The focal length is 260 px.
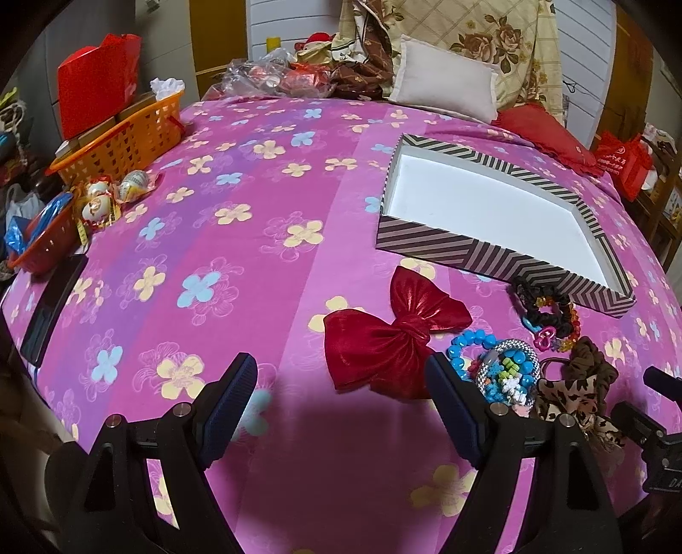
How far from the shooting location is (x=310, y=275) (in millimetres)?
205

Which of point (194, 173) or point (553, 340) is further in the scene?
point (194, 173)

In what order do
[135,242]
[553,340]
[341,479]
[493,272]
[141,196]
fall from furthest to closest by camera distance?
[141,196]
[135,242]
[493,272]
[553,340]
[341,479]

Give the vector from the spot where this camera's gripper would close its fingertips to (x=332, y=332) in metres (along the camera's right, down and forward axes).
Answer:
(-0.005, -0.008, 0.018)

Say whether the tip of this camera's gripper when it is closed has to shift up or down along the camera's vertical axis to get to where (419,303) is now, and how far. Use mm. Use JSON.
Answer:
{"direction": "up", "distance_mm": 23}

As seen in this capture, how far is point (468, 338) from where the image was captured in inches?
6.48

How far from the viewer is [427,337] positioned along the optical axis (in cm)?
15.4

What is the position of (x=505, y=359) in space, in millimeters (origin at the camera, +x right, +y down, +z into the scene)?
(109, 48, 144)

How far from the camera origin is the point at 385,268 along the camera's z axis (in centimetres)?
21.1

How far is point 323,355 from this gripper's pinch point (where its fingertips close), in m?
0.037

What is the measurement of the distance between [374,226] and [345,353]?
0.464 ft

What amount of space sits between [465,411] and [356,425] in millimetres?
84

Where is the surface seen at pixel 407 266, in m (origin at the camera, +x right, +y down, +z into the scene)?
(0.055, -0.016, 0.213)

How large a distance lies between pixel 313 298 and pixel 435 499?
0.523 ft

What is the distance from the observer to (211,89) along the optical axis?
0.690 metres

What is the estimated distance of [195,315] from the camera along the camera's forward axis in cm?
17.8

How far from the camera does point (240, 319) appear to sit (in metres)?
0.178

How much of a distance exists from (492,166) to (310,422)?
397mm

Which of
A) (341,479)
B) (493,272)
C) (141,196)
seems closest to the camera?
(341,479)

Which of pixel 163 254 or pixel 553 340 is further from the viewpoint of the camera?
pixel 163 254

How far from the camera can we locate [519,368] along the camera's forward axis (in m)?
0.141

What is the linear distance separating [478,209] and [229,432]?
12.37 inches

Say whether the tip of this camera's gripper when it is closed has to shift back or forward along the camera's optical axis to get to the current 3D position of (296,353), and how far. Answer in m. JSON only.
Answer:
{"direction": "forward", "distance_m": 0.034}

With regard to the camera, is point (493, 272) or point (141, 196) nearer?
point (493, 272)

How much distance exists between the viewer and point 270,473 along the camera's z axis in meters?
0.116

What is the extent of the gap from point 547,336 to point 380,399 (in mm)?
147

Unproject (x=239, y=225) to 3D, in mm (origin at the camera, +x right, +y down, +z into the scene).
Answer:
(-101, -60, 243)
